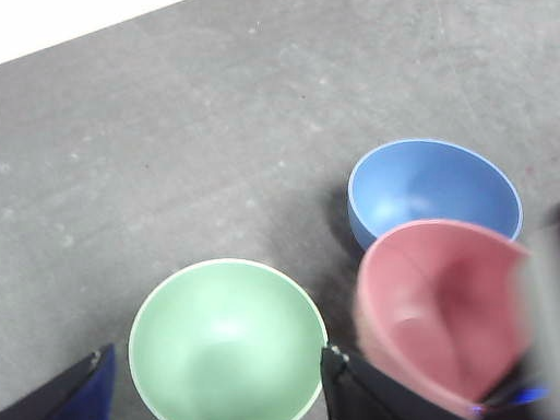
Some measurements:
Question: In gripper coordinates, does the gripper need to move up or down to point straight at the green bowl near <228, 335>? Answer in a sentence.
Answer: It's down in the gripper's frame.

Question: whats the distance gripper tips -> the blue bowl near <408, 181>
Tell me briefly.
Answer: 44.4 cm.

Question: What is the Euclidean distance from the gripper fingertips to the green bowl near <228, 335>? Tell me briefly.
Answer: Roughly 31.5 cm.

